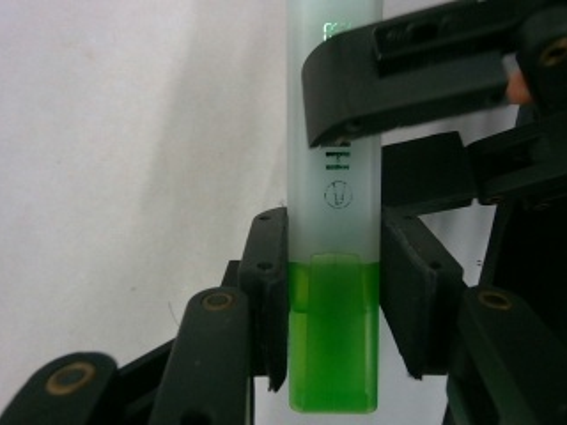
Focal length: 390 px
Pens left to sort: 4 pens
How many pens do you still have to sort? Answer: 4 pens
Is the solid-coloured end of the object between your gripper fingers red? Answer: No, that end is green.
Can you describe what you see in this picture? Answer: Black gripper fingers surround a pale, whitish pen-like object with a translucent green end, against a plain whitish surface.
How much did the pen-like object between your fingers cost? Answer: I can't tell its price from a photo.
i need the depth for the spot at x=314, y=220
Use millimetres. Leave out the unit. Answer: 82
